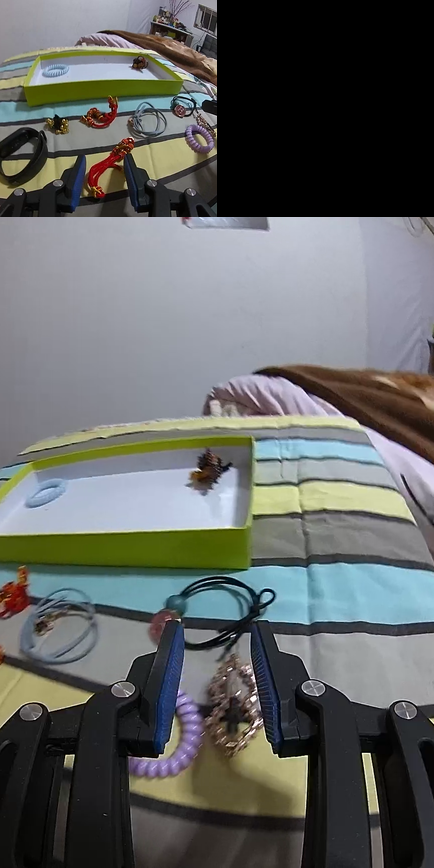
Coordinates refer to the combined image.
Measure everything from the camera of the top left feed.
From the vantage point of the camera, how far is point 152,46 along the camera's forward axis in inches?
26.30

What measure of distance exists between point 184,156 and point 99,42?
68.6 centimetres

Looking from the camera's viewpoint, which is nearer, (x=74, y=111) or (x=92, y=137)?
(x=92, y=137)

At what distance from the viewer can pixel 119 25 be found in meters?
1.617

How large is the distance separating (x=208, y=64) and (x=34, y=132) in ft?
3.638

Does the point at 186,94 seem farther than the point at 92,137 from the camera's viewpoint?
Yes

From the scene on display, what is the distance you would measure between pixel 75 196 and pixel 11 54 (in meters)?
1.313

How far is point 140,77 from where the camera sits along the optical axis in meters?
0.282

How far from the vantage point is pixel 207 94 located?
28.8 cm

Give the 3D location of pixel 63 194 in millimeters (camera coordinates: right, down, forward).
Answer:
(-27, 50, 64)

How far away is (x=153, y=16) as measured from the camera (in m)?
1.955

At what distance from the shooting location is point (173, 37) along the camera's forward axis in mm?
2026

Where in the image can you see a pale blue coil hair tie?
(56, 70)

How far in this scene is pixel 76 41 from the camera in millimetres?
1331

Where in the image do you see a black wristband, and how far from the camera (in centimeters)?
(21,156), 11.5 centimeters

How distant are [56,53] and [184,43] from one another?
230.4 cm

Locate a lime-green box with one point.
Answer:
(102, 92)

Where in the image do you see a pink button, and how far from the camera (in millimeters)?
(180,109), 202 millimeters

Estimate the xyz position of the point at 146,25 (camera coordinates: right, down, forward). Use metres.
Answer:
(0.675, -1.482, 1.984)

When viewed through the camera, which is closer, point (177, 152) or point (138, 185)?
point (138, 185)

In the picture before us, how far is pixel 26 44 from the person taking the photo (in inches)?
37.91
